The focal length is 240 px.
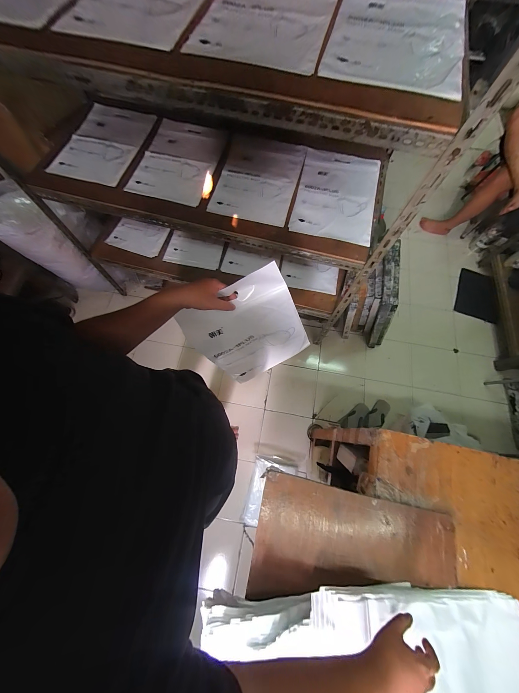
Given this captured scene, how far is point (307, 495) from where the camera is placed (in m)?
0.615

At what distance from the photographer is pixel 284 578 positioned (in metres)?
0.555

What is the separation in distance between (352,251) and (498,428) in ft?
5.036

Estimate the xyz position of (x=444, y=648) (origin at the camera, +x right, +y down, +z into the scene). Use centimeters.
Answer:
(39.2, 64.0, 50.9)

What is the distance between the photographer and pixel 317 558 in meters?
0.570

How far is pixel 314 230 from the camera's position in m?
0.893

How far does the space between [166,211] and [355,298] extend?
0.935 metres

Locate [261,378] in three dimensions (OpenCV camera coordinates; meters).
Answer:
(0.015, 0.209, 1.560)

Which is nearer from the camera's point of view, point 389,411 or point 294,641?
point 294,641

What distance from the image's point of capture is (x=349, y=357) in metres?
1.639

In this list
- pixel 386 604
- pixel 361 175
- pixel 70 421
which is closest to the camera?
pixel 70 421

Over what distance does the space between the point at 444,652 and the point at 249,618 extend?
42.2 centimetres

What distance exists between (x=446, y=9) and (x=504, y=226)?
5.813 ft

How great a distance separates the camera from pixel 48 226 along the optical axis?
1.182 m

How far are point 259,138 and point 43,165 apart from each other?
92.8 centimetres

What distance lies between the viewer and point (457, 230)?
1.936m

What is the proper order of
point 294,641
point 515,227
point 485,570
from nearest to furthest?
1. point 294,641
2. point 485,570
3. point 515,227

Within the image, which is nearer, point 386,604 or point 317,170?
point 386,604

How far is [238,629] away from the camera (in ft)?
1.556

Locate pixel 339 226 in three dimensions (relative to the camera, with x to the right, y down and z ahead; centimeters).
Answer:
(29.4, -44.5, 88.8)

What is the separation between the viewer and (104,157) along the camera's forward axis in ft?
3.443

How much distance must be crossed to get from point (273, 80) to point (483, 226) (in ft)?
7.147

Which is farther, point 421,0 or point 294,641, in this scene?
point 421,0
